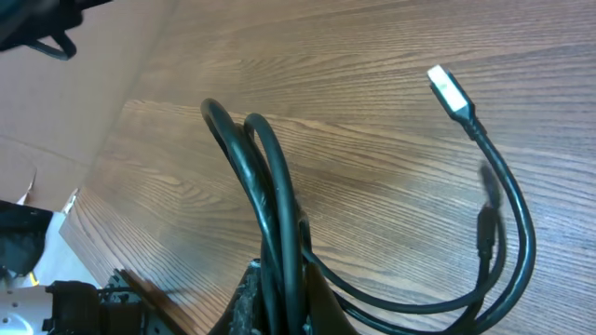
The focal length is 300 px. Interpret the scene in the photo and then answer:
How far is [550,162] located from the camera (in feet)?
0.928

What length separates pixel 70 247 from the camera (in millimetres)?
759

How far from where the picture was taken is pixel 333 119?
0.444 m

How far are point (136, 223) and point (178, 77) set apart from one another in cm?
37.8

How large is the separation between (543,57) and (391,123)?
0.553 feet

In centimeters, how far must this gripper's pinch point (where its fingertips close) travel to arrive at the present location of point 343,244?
28.4

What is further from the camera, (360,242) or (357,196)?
(357,196)

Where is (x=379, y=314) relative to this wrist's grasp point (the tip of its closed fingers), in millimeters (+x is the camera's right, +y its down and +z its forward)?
(88, 122, 221)

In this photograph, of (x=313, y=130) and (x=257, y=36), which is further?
(x=257, y=36)

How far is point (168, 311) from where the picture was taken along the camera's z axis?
487 millimetres

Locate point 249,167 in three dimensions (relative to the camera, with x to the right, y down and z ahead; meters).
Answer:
(-0.013, 0.001, 0.084)

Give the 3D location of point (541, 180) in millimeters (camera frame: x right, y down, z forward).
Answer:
(231, 13, 281)

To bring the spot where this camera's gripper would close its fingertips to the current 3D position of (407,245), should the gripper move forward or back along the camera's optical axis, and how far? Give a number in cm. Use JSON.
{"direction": "forward", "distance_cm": 23.1}

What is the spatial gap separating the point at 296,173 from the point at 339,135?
0.273 feet

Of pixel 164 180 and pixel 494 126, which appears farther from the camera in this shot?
pixel 164 180

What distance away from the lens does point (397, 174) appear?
14.21 inches

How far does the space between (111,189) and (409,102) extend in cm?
72.3

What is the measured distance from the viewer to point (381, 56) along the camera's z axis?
17.29 inches

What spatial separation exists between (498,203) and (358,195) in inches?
5.77

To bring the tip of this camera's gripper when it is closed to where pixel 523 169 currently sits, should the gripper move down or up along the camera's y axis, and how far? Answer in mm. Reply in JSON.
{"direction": "up", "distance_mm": 31}

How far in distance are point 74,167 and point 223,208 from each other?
0.613 meters

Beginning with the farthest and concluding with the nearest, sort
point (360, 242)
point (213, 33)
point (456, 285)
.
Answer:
point (213, 33), point (360, 242), point (456, 285)

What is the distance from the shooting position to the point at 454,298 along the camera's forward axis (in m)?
0.285

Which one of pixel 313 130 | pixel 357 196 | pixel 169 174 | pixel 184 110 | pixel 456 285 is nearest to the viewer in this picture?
pixel 456 285

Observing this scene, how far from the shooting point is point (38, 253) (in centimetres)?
280.6

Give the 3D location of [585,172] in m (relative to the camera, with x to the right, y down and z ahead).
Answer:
(0.258, 0.006, 0.266)

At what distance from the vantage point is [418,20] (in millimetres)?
425
